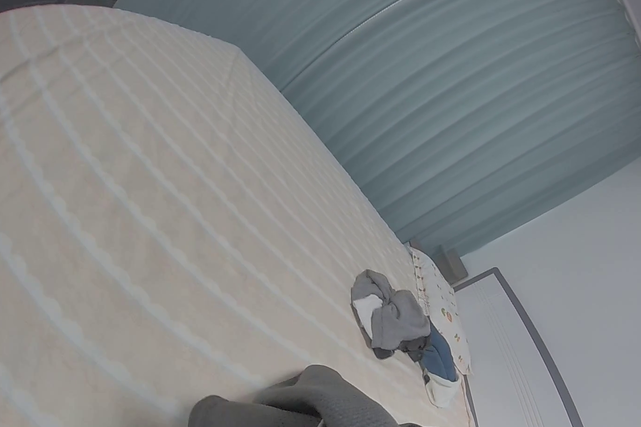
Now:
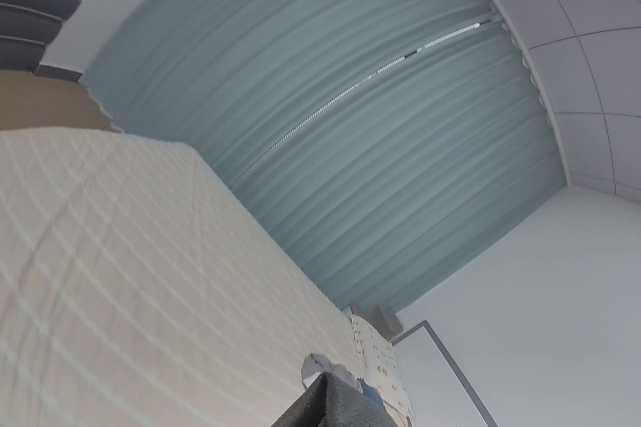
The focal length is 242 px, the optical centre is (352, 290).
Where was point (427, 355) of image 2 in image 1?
[495, 306]
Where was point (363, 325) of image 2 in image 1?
[425, 261]
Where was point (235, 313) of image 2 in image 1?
[265, 194]
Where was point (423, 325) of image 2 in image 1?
[493, 273]
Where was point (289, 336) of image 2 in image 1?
[340, 245]
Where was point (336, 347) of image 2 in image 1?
[395, 276]
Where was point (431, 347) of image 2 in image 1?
[500, 297]
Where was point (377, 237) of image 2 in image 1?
[449, 161]
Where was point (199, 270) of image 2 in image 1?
[221, 135]
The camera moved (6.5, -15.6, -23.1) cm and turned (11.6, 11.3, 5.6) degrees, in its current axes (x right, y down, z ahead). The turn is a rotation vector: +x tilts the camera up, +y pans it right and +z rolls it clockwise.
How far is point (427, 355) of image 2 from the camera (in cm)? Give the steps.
In image 1: (495, 306)
Lens distortion: too large to triangulate
Depth ≈ 163.5 cm
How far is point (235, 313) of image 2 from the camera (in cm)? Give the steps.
In image 1: (265, 194)
Lens distortion: too large to triangulate
Depth ≈ 68.8 cm
